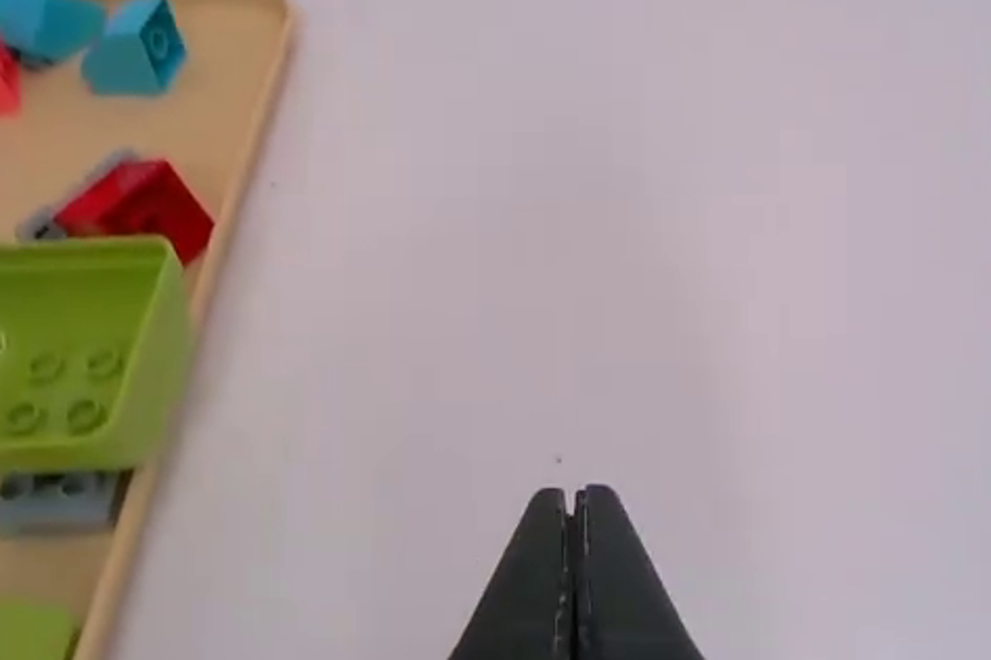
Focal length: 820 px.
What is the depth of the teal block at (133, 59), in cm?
34.6
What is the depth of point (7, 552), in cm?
21.9
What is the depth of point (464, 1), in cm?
39.8
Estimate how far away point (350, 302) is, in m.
0.276
